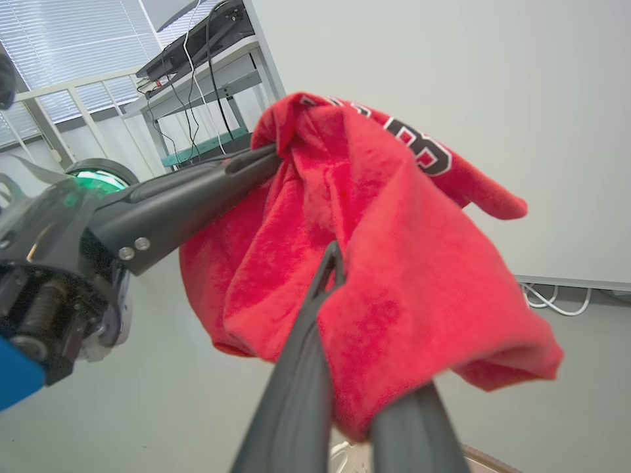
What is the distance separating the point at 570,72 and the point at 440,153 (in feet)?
1.772

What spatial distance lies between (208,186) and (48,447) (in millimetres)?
1181

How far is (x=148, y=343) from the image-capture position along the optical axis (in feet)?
3.893

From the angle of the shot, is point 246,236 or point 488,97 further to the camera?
point 488,97

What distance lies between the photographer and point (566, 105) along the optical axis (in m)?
0.478

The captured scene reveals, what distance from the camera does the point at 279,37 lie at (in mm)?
754

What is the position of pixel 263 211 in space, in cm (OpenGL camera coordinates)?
(-2.2, 1.1, -14.1)

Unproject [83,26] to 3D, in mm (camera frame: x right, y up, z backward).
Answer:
(-1576, 1429, -2256)

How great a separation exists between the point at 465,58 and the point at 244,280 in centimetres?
60.9

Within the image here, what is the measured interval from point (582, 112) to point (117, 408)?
1299mm

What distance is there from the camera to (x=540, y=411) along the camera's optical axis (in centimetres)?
50.3

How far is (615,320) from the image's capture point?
0.579 meters

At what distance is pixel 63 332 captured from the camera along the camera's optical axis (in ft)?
0.351

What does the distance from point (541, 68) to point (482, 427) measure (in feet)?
2.032

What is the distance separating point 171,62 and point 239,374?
1194 millimetres

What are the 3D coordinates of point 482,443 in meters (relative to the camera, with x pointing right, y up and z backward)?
(0.278, -0.349, -0.499)

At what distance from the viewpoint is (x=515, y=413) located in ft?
1.698

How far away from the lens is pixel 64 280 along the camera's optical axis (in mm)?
109

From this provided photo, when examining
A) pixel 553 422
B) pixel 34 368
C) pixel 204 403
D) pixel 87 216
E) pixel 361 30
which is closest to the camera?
pixel 34 368

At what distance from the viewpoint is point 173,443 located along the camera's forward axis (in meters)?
0.760

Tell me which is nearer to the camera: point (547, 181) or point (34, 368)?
point (34, 368)

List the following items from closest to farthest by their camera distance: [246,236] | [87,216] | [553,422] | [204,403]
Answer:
[87,216]
[246,236]
[553,422]
[204,403]

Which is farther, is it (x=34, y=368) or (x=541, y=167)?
(x=541, y=167)
